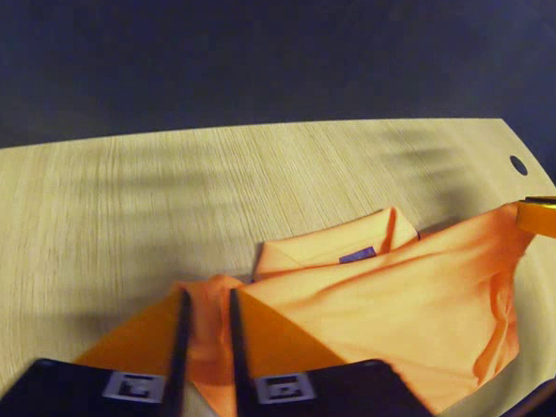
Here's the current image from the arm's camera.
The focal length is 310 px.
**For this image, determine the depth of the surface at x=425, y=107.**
Its depth is about 42.5 cm.

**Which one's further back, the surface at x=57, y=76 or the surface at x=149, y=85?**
The more distant is the surface at x=149, y=85.

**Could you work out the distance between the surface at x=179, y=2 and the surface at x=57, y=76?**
About 14.2 cm.

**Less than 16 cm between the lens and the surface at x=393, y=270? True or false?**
false

